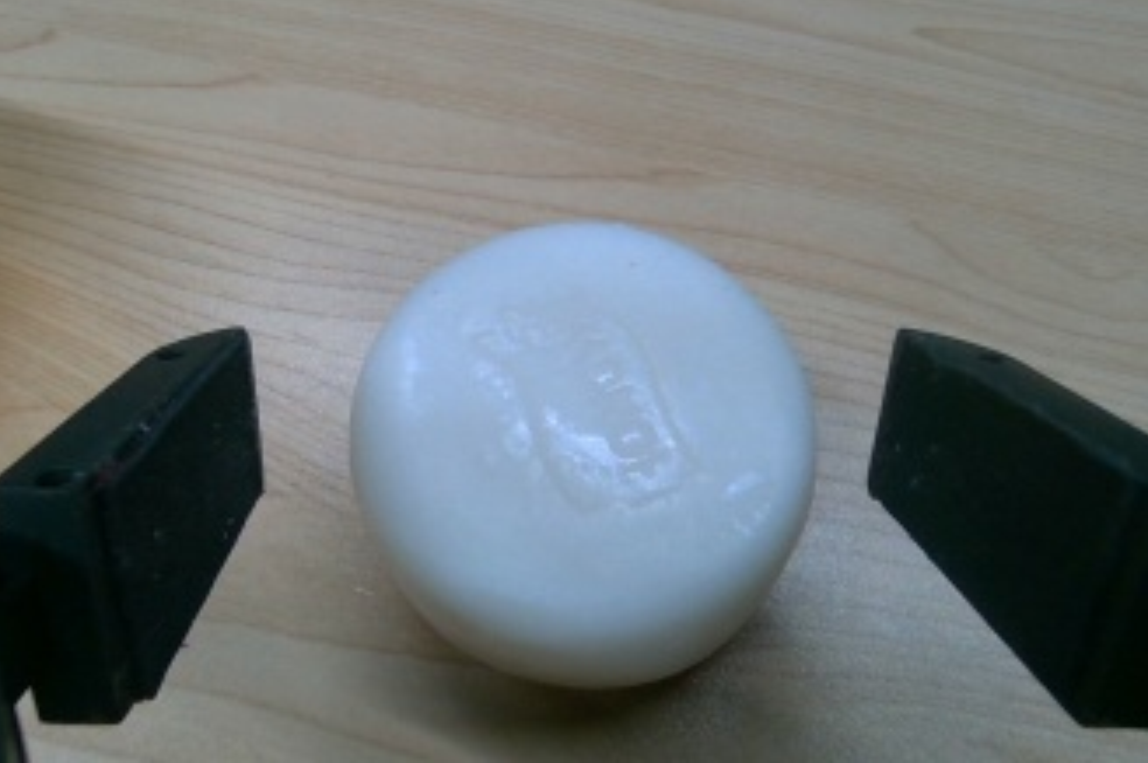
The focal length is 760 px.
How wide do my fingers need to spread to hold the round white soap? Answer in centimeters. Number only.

6.1

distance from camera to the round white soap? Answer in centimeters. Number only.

10.0

